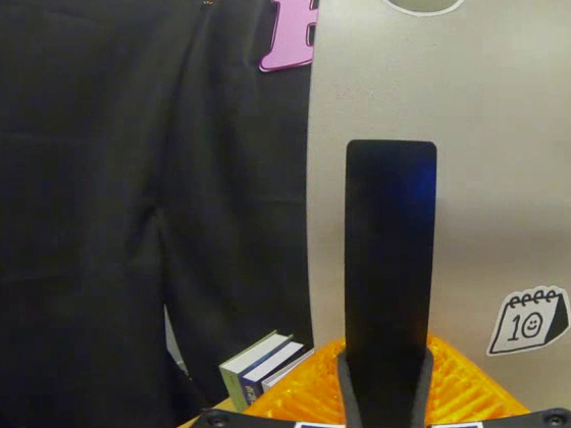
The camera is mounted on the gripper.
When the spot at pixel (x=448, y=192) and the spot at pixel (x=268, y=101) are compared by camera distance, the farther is the spot at pixel (x=268, y=101).
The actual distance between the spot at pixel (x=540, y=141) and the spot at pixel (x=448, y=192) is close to 57 mm.
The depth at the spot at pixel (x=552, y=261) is 126 mm.
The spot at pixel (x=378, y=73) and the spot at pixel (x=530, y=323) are 170 mm apart.
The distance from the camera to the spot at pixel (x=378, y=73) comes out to 146 mm.
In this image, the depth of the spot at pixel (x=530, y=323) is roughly 132 mm.
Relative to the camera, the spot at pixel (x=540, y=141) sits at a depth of 123 mm.
